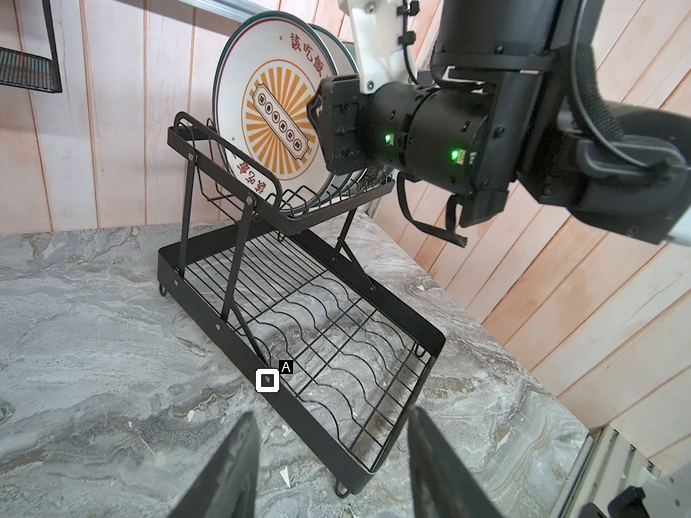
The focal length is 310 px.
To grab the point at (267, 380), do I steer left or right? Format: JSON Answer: {"result": "left"}
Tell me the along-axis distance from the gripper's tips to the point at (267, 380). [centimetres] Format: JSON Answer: {"result_cm": 21.1}
